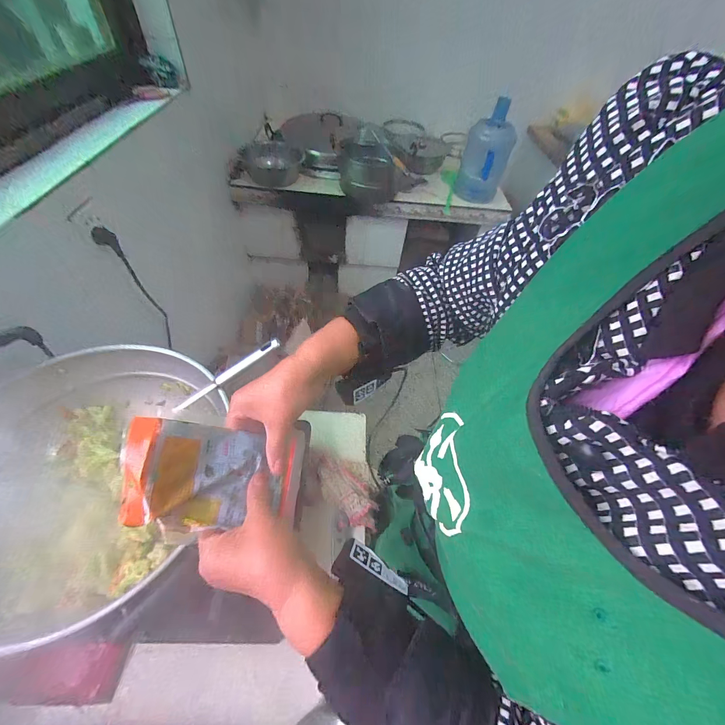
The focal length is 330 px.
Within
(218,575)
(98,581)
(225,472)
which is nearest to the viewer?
(218,575)

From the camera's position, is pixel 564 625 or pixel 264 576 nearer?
pixel 564 625

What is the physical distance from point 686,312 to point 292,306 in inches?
67.94

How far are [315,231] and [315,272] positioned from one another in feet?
0.816

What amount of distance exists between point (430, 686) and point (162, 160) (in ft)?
5.437

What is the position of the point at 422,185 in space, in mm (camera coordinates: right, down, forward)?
(310, -913, 1677)

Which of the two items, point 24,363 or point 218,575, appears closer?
point 218,575

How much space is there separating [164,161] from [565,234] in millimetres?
1548

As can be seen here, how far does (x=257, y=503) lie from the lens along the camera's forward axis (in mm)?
300

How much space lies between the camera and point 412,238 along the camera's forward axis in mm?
1668

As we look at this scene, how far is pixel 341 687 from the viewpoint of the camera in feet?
0.735

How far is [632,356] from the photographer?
0.545 ft

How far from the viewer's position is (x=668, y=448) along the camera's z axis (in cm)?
13.5

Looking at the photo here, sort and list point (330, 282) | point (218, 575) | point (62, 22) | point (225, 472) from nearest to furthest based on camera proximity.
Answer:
point (218, 575) → point (225, 472) → point (62, 22) → point (330, 282)

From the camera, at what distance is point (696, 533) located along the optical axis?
4.80 inches

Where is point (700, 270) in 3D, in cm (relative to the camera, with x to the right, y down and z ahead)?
(15.6, -4.2, 15.0)

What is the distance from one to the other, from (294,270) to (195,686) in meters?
1.783

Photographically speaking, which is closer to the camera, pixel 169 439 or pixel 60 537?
pixel 169 439

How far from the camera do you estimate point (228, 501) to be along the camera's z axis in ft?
0.971

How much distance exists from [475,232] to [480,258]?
1548 mm

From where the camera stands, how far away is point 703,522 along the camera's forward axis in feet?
0.400

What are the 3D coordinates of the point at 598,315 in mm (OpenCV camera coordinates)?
(129, -26, 178)

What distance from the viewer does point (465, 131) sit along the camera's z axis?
202.5 cm
